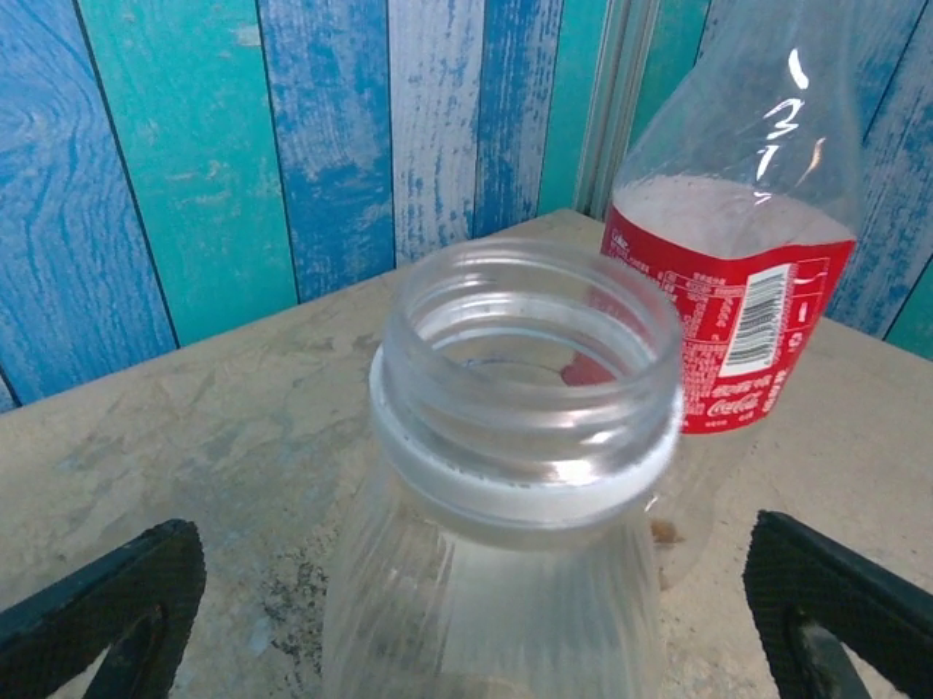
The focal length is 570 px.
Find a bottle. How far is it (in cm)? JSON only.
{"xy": [734, 207], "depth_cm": 15.3}
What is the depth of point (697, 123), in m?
0.162
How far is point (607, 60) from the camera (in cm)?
56.5
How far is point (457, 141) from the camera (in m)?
0.491
